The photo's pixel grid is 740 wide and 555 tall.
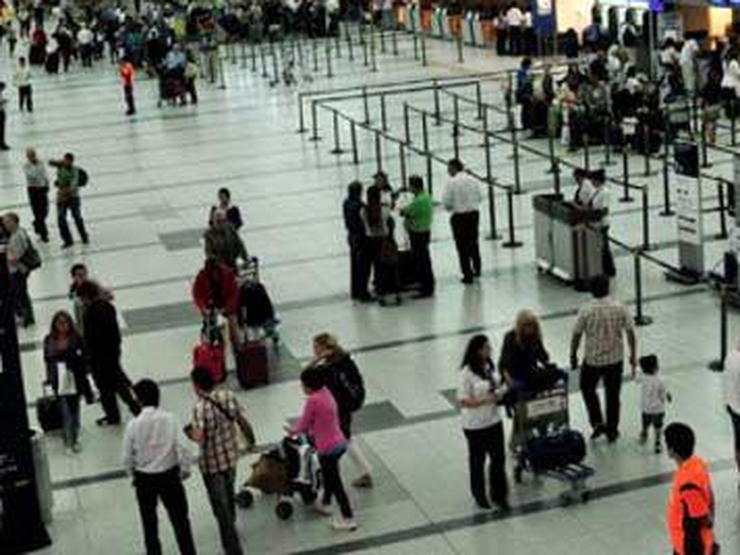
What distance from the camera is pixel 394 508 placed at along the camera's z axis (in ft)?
34.3

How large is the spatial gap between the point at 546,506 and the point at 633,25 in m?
25.8

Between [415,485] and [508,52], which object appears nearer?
[415,485]

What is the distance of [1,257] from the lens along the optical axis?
32.6 ft

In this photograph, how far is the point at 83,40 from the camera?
147 ft

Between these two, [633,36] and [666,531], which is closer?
[666,531]

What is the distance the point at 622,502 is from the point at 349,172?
44.4 feet

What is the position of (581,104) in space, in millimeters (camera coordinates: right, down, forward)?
(3586, -2935, 23840)

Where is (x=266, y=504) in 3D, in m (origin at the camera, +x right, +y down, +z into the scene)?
(-0.77, 1.69, 10.77)

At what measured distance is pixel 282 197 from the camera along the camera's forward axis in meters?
21.6

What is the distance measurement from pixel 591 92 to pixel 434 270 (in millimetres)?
8799

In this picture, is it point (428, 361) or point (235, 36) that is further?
point (235, 36)

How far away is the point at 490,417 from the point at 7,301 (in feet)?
11.4

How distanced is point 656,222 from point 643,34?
15.7 metres

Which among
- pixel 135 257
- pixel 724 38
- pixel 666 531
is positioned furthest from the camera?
pixel 724 38

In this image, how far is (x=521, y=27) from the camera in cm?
3800

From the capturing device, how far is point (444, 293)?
622 inches

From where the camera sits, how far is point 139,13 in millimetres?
52210

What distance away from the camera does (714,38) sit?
1223 inches

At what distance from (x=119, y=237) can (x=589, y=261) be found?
7784mm

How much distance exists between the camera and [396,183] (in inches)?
890

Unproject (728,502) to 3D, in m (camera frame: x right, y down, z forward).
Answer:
(2.51, 1.56, 10.02)

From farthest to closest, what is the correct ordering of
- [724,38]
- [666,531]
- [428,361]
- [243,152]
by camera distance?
[724,38]
[243,152]
[428,361]
[666,531]
